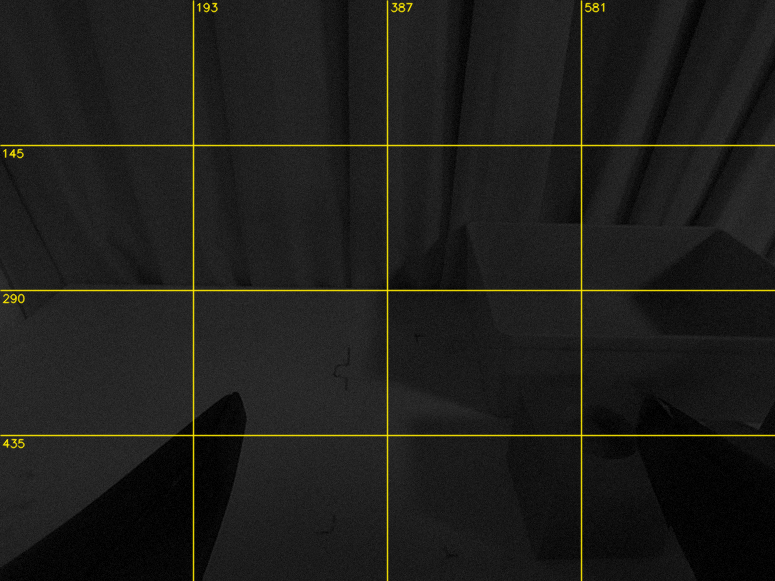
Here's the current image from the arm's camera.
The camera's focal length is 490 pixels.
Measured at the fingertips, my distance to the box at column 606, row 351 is 34 cm.
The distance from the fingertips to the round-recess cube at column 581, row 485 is 24 cm.
